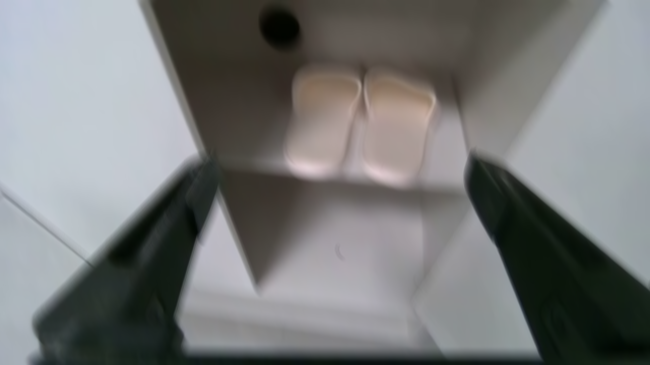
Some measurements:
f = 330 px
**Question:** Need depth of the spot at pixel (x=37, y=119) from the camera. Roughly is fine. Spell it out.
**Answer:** twenty-one centimetres

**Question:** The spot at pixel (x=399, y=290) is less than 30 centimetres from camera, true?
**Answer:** no

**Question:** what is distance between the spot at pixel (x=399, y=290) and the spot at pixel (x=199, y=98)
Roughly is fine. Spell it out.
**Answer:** forty centimetres

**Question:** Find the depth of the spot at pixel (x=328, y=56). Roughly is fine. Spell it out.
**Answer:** forty-eight centimetres

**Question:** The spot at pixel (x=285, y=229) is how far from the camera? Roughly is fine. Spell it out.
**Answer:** fifty-six centimetres

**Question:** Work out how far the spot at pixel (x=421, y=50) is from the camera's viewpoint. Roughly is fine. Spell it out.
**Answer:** forty-five centimetres

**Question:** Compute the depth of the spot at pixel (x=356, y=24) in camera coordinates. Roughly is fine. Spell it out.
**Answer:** forty-three centimetres

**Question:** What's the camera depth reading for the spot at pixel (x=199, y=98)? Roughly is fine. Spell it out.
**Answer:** forty-five centimetres

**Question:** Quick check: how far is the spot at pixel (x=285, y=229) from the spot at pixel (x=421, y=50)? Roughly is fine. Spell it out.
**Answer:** thirty-five centimetres

